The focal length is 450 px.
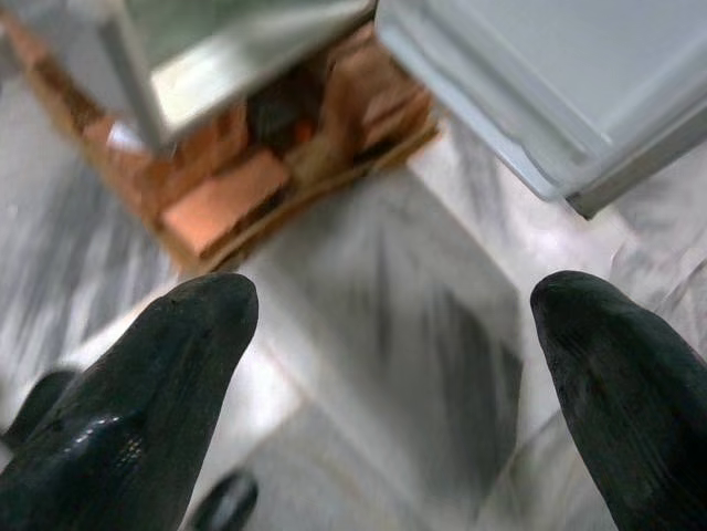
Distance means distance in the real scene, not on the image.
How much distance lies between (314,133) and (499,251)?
0.42 meters

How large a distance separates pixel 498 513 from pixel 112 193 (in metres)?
0.82

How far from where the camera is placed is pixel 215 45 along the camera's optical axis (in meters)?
0.58

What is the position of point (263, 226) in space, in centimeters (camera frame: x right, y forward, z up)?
(-15.1, 74.6, 5.7)

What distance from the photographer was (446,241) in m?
0.85

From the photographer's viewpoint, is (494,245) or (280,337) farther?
(494,245)

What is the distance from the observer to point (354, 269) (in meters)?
0.80

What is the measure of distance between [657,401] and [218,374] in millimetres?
68

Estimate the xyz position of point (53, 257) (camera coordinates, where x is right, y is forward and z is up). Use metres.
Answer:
(-0.475, 0.704, 0.006)

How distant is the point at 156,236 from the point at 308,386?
353 millimetres

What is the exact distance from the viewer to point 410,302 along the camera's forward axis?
80.1cm

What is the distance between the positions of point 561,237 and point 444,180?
10.33 inches

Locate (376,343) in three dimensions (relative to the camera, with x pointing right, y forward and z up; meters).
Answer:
(0.037, 0.756, -0.139)

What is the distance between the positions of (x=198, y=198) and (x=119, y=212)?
153mm

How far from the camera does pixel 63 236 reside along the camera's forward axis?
71.8 centimetres

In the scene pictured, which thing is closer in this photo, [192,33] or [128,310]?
[192,33]

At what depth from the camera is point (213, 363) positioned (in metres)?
0.07

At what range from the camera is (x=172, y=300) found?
76 millimetres

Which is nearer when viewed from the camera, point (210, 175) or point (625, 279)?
point (210, 175)

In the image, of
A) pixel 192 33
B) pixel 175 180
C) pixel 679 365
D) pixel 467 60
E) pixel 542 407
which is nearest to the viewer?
pixel 679 365

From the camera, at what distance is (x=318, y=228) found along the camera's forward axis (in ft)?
2.69

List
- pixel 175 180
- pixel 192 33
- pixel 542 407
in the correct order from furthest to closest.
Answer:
pixel 542 407 → pixel 175 180 → pixel 192 33

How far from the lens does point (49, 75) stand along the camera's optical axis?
24.65 inches
